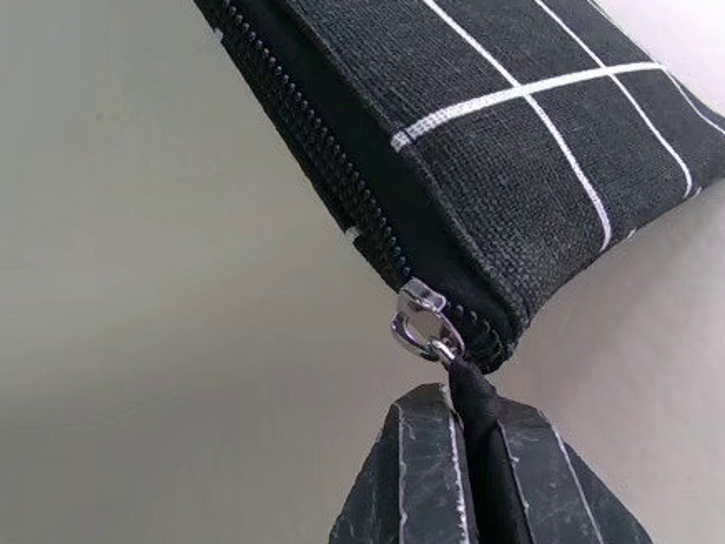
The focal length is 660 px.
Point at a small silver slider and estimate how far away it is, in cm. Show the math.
Position in the image: (424, 326)
Endpoints: (398, 299), (463, 356)
Apparent span = √((463 - 398)² + (356 - 299)²) = 86 px
True span ≈ 1.2 cm
Distance from the camera = focal length × true span / apparent span = 660 × 1.2 / 86 = 9.2 cm
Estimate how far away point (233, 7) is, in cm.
10.2
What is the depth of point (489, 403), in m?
0.087
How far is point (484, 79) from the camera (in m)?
0.111
